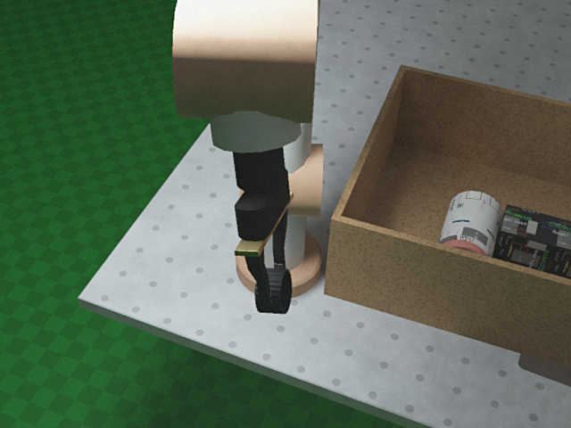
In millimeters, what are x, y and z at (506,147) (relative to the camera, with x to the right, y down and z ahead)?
(392, -118, 1401)

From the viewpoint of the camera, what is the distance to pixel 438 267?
1099 millimetres

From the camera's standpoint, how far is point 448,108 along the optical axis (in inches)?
54.61

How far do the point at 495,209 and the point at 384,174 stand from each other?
23.2 cm

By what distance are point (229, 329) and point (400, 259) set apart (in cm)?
27.5

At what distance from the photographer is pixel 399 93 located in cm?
137.0

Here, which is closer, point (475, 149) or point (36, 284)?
point (475, 149)

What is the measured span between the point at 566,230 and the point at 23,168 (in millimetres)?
1919

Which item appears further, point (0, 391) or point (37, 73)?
point (37, 73)

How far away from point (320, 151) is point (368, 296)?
24.8 centimetres

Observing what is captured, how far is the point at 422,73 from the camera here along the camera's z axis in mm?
1357

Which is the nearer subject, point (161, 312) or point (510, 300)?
point (510, 300)

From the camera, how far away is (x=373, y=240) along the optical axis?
3.635 ft

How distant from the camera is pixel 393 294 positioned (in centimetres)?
117.2

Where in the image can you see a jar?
(472,223)

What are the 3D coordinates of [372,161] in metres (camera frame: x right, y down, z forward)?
(0.141, -0.085, 1.278)

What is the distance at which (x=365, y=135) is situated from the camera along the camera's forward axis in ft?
4.923

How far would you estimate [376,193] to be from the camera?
1387 millimetres
